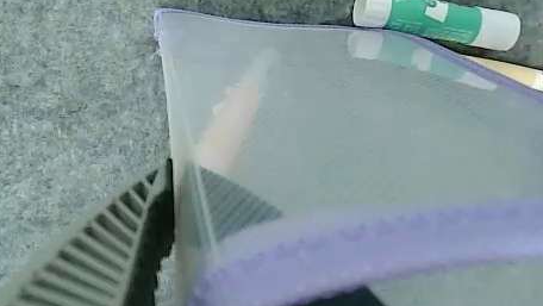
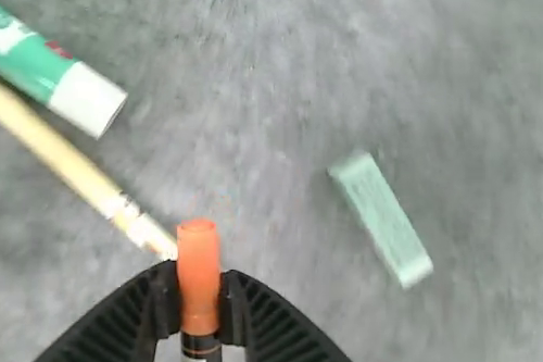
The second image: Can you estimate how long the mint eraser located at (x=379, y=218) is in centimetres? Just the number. 7
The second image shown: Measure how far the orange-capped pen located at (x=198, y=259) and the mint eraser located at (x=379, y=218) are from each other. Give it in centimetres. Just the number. 12
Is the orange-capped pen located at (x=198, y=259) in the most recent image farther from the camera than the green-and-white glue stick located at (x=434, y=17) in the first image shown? No
